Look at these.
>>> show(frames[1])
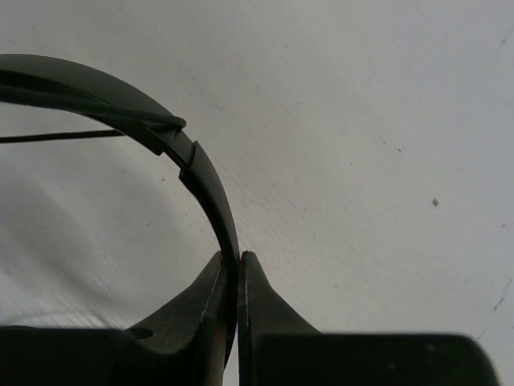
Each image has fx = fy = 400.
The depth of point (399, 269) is 33.4cm.
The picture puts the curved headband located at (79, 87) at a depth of 10.2cm.
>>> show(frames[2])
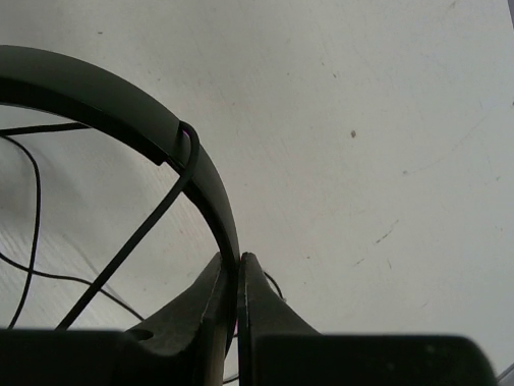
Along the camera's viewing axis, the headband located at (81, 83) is 10.1cm out.
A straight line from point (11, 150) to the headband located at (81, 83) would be 22.5cm long.
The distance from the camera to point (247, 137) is 34.3cm.
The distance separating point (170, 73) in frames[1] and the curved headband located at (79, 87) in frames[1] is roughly 20.9cm.
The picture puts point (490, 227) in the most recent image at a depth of 46.0cm.
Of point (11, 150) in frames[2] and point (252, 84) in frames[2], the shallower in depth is point (11, 150) in frames[2].
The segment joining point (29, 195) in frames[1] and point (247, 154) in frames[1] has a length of 15.8cm.
